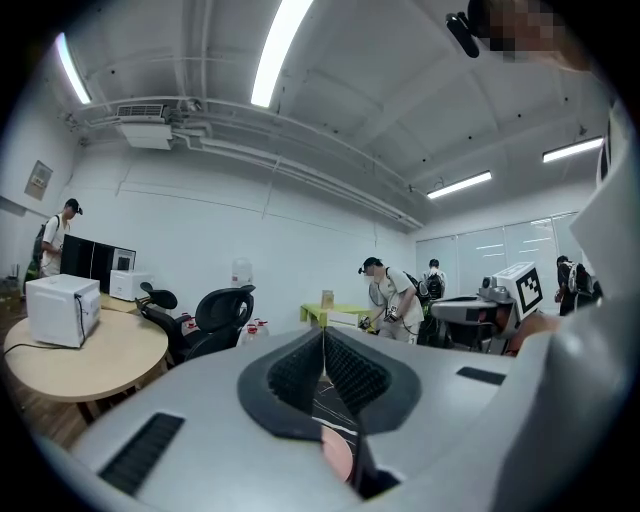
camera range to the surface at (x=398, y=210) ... 2.928 meters
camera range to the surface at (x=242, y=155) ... 1.725 meters
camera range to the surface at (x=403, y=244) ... 3.784 meters
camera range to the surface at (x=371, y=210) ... 3.349 meters
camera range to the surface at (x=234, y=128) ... 1.722 meters
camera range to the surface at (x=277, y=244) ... 2.263 meters
